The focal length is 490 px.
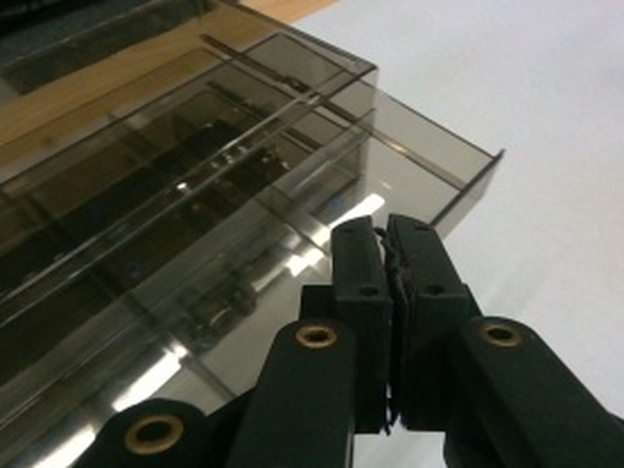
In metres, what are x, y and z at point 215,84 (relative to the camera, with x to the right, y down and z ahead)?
(-0.061, -0.096, 0.320)

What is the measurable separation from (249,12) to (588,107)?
28.3 cm

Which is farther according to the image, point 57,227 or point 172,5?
point 172,5

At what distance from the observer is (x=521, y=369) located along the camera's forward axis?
0.211 ft

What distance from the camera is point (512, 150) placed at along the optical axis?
1.158ft

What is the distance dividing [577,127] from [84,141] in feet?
1.137

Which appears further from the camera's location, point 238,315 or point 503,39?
point 503,39

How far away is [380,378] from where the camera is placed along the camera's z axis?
0.262 feet

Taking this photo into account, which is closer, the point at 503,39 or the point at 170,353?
the point at 170,353

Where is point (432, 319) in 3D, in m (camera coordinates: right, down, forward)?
(0.020, 0.014, 0.078)

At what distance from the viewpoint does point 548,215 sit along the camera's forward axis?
12.37 inches

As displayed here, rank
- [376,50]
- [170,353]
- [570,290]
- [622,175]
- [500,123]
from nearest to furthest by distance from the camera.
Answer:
1. [170,353]
2. [570,290]
3. [622,175]
4. [500,123]
5. [376,50]

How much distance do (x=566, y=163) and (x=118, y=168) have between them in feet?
0.979

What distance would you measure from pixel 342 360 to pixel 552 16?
1.710 feet

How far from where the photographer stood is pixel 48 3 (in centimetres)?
161.1

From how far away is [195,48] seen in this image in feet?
1.017

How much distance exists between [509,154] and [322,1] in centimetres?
28.7

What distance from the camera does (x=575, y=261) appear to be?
0.958 ft

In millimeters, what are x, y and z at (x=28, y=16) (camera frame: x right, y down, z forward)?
(-877, -672, 1559)

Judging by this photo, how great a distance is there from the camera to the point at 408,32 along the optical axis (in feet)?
1.479

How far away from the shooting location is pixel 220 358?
250 mm

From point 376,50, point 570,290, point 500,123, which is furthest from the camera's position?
point 376,50

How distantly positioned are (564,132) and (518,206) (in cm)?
9.4
